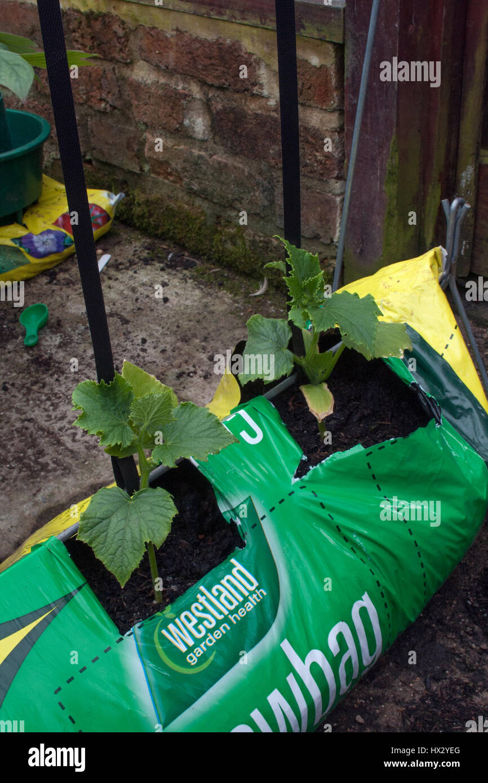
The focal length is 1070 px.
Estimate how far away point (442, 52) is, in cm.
229.8
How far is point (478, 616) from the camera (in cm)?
189.5
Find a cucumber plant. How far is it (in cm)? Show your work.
Location: (129, 435)
Endpoints: (122, 585), (150, 376)
Apparent size = sqrt((150 - 122)^2 + (585 - 376)^2) = 211 px
Physical size ≈ 30.2 cm
Depth = focal length * physical size / apparent size = 1070 * 30.2 / 211 = 153.1 cm
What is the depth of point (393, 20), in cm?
222.0
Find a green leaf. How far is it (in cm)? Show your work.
Location: (125, 526)
Endpoints: (93, 550), (169, 494)
Apparent size = sqrt((169 - 93)^2 + (550 - 494)^2) = 94 px
Physical size ≈ 13.0 cm
Depth = focal length * physical size / apparent size = 1070 * 13.0 / 94 = 148.0 cm
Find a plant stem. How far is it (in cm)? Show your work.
Location: (150, 544)
Endpoints: (140, 445), (158, 602)
Apparent size = sqrt((158 - 140)^2 + (602 - 445)^2) = 158 px
Physical size ≈ 23.1 cm
Depth = focal length * physical size / apparent size = 1070 * 23.1 / 158 = 156.4 cm
